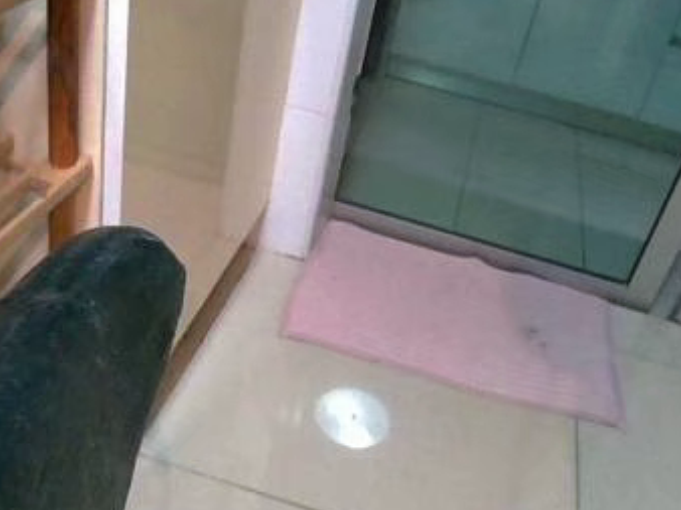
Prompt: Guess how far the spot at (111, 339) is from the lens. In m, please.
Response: 0.080 m

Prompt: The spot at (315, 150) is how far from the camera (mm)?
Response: 1140 mm

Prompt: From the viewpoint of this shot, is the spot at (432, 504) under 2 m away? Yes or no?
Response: yes

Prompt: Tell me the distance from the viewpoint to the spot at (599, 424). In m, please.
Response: 1.103 m

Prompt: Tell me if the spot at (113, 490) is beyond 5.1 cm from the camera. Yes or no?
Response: yes

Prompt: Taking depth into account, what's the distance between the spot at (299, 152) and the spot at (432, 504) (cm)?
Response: 50.3 cm

